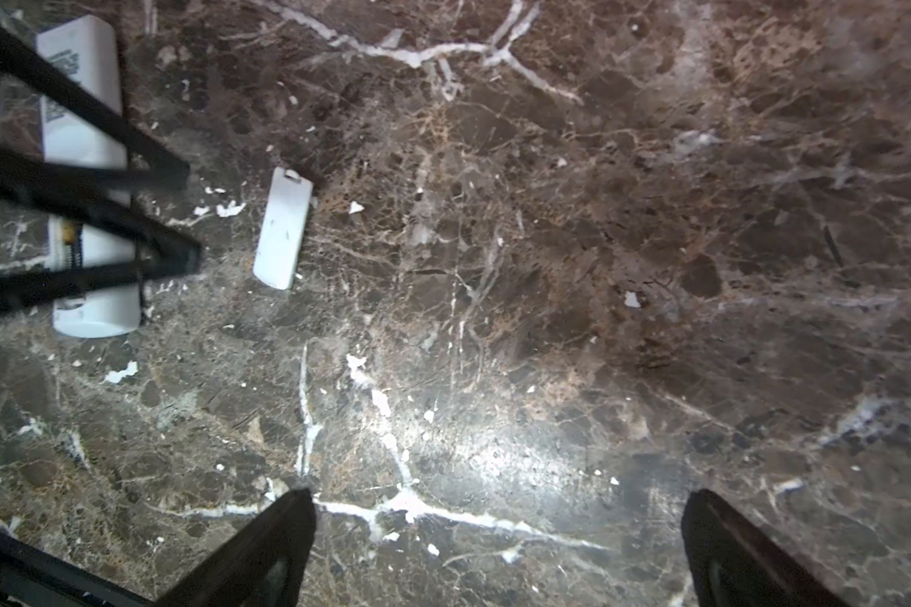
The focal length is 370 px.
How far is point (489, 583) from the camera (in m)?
0.19
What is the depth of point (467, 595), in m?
0.19
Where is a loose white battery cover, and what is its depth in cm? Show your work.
Pixel: (284, 229)
Endpoints: (270, 286), (295, 171)
Apparent size = sqrt((295 - 270)^2 + (286 - 171)^2) = 118 px
True size ≈ 6.3 cm
Distance = focal length * true size / apparent size = 370 * 6.3 / 118 = 19.8 cm
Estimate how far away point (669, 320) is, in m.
0.17
